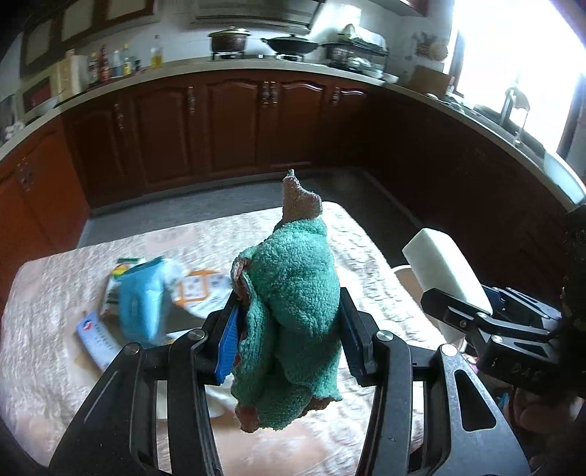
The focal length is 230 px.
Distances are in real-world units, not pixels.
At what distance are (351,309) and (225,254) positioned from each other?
29.2 cm

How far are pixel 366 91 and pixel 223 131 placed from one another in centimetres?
98.0

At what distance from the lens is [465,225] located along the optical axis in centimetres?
99.2

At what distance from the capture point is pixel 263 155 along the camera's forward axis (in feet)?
4.363

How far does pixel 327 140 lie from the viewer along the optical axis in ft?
4.676

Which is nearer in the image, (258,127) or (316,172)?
(258,127)

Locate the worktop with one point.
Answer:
[55, 293]

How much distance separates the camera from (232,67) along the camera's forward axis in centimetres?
86.1

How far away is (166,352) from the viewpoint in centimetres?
6.8

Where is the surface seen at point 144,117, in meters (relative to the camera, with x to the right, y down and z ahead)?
(-0.741, -0.629, 0.853)

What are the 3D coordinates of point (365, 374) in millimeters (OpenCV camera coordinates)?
(25, 44, 62)

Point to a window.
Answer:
(513, 48)

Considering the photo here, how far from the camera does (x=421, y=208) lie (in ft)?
4.219

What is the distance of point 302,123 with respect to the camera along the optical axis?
126.5 centimetres

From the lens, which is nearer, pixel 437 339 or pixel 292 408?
pixel 292 408

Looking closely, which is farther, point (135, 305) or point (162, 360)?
point (135, 305)

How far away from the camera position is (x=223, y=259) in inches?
13.64

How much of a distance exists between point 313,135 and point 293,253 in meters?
1.442

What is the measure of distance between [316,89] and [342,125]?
34.3cm

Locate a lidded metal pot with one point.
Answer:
(229, 38)

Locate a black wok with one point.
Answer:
(291,44)
